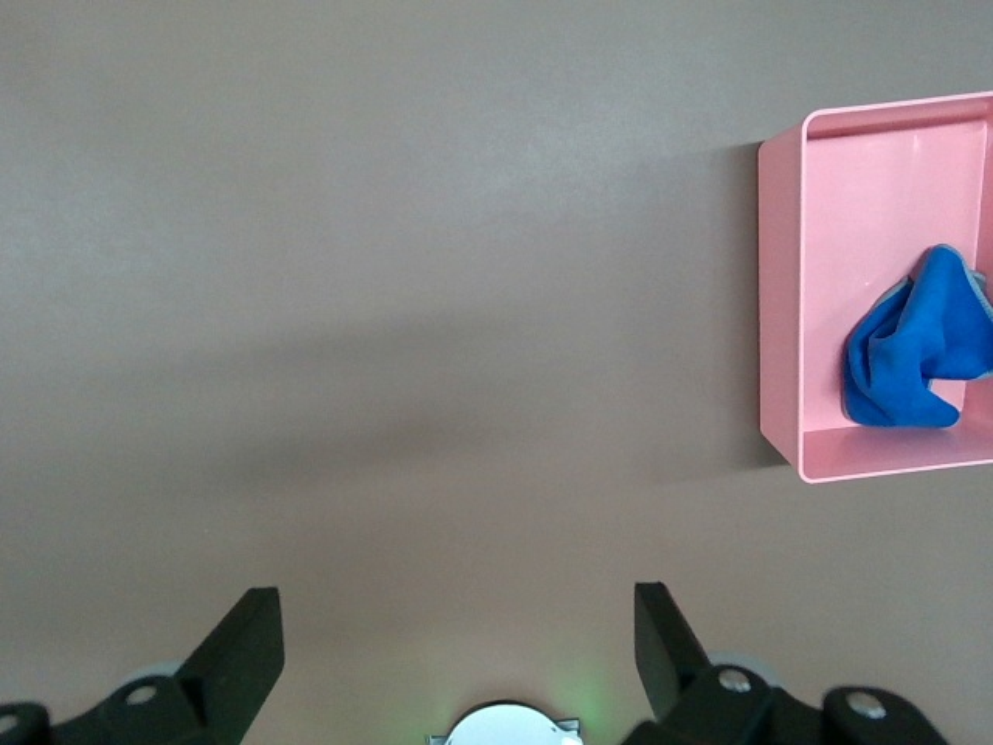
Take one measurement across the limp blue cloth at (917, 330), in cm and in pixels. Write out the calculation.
Physical span ≈ 15.0 cm
Opposite edges: (917, 275), (917, 426)
Span in pixels = 426 - 275 = 151 px
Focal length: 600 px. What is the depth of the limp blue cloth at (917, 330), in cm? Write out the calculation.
Distance from the camera = focal length * physical span / span in pixels = 600 * 15.0 / 151 = 59.6 cm
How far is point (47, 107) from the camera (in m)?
0.55
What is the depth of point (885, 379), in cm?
57.4
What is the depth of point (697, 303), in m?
0.61
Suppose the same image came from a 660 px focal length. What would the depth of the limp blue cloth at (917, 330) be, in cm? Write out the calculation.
Distance from the camera = focal length * physical span / span in pixels = 660 * 15.0 / 151 = 65.6 cm
